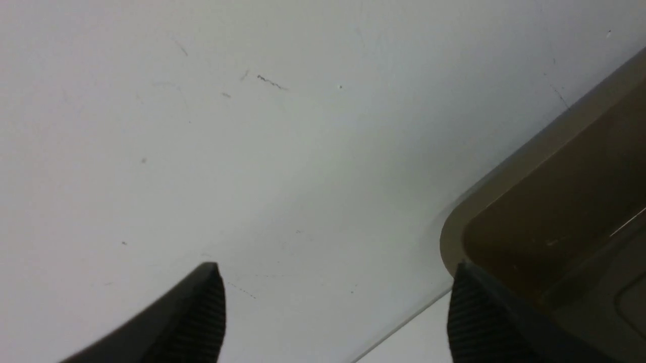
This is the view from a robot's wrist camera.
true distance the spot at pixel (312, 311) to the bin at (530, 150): 0.166 m
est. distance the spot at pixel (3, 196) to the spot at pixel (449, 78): 0.209 m
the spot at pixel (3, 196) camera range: 0.180 m
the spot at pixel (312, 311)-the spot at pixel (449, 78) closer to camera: the spot at pixel (449, 78)
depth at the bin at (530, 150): 0.268 m
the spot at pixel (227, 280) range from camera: 0.251 m
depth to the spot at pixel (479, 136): 0.271 m
